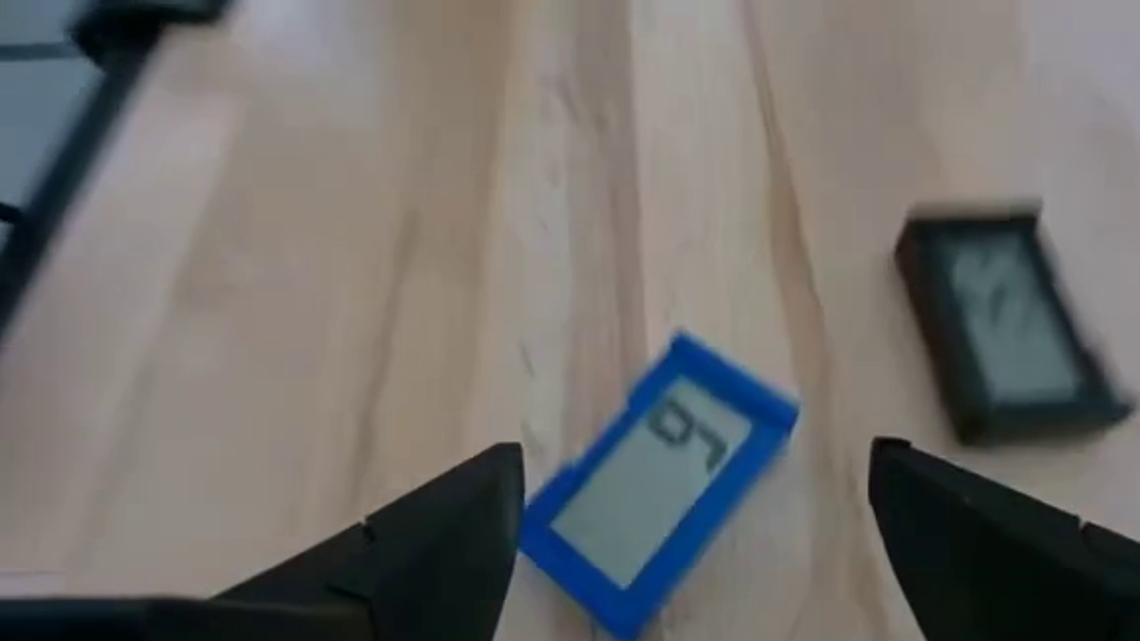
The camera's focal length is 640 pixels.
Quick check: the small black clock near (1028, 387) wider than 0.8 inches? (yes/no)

Yes

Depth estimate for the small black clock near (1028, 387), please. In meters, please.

It's about 0.148 meters away.

